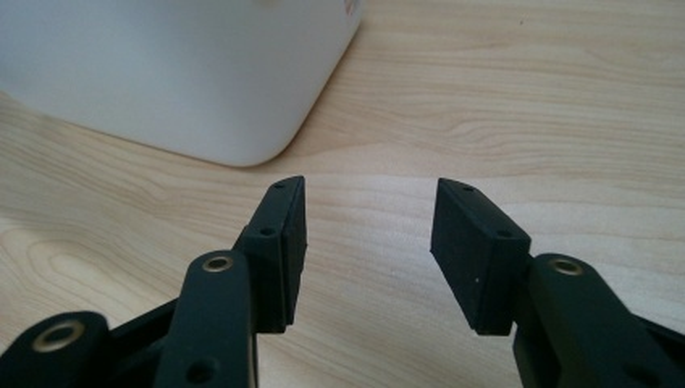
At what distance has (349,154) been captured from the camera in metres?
0.206

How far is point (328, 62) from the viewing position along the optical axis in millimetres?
220

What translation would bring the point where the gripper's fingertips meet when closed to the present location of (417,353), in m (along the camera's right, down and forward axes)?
(0.023, 0.061, 0.036)

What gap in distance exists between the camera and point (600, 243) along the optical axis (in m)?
0.156

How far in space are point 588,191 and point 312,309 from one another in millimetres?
144

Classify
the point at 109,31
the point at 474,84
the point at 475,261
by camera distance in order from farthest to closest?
1. the point at 474,84
2. the point at 109,31
3. the point at 475,261

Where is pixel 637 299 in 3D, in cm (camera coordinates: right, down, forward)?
(12.1, 4.3, 14.2)

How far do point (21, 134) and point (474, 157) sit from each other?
1.122 feet

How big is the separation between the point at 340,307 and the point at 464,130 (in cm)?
11.9

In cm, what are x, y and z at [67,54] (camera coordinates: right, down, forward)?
(-12.8, -6.5, 16.3)

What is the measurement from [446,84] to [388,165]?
0.069 m

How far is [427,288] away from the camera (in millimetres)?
160

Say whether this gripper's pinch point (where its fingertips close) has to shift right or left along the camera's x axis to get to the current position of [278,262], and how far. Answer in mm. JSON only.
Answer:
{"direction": "left", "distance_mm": 22}

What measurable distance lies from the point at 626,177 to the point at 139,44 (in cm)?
22.5

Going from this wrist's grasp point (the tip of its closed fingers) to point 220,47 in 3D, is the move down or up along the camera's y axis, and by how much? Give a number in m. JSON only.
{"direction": "up", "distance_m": 0.068}

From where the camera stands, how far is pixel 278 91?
0.184 m

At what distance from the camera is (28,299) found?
200 millimetres

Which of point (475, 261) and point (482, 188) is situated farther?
point (482, 188)

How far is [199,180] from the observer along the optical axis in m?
0.219

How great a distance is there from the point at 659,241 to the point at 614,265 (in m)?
0.023

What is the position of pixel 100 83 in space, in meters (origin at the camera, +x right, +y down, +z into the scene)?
(-0.122, -0.056, 0.177)

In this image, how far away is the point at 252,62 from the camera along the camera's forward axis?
162 mm

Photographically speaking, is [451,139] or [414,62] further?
[414,62]

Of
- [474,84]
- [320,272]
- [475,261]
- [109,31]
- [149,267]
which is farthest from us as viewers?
[474,84]

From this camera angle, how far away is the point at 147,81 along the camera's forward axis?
0.522 ft

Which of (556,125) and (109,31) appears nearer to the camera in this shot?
(109,31)

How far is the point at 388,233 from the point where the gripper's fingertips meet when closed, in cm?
6.8
